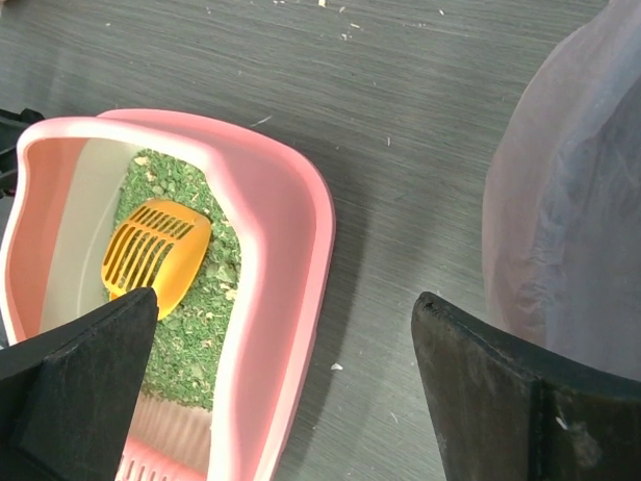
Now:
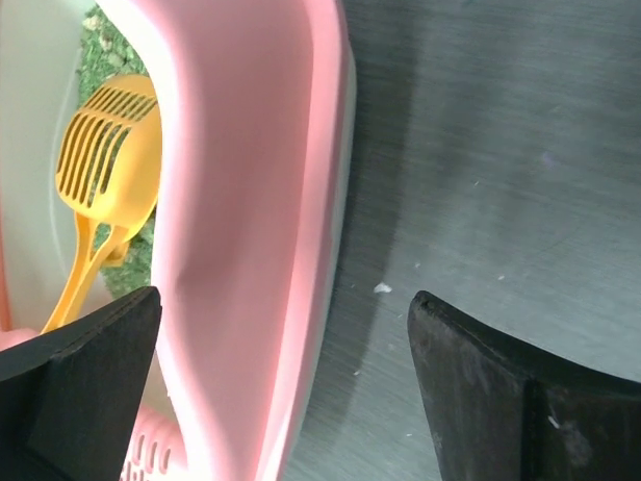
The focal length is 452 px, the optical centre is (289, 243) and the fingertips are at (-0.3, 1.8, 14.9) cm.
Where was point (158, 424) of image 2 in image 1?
[168, 462]
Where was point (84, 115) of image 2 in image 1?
[132, 225]
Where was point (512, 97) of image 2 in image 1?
[421, 256]
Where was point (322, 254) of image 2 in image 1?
[312, 334]
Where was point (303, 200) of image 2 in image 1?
[304, 299]
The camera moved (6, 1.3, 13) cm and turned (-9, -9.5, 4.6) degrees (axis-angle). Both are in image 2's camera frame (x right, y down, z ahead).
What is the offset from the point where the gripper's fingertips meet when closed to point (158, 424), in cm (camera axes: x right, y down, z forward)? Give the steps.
Same point in image 1: (168, 462)
Lens distortion: small
Corrected for the turn = (168, 462) rotated by (9, 9.5, -4.6) degrees = (264, 381)
Parallax in x = 264 − 158 = 106 px
Pixels from centre = 264 − 289 = -25 px
Depth = (focal length × move right − pixels from centre × move ahead) ÷ parallax = (452 × 6 − (-25) × 13) ÷ 106 = (2712 − (-325)) ÷ 106 = 3037 ÷ 106 = 28.7 cm
Right of the camera = (x − centre x) × depth ÷ focal length = (158 − 289) × 28.7 ÷ 452 = -8.3 cm
Down from the camera = (y − centre y) × depth ÷ focal length = (424 − 243) × 28.7 ÷ 452 = 11.5 cm
Offset = (right, down, depth) − fingertips = (-8.3, 11.5, 28.7) − (-0.3, 1.8, 14.9) = (-8.0, 9.7, 13.8) cm
Between the fingers? no
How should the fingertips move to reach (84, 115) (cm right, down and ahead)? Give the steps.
Same point in image 1: (132, 225)
Lens distortion: small
Corrected for the turn = (132, 225) rotated by (9, 9.5, -4.6) degrees = (207, 165)
Parallax in x = 207 − 84 = 123 px
Pixels from centre = 207 − 289 = -82 px
Depth = (focal length × move right − pixels from centre × move ahead) ÷ parallax = (452 × 6 − (-82) × 13) ÷ 123 = (2712 − (-1066)) ÷ 123 = 3778 ÷ 123 = 30.7 cm
Right of the camera ≈ -14.1 cm
Down from the camera ≈ -8.8 cm
Offset = (right, down, depth) − fingertips = (-14.1, -8.8, 30.7) − (-0.3, 1.8, 14.9) = (-13.8, -10.6, 15.8) cm
Between the fingers? no
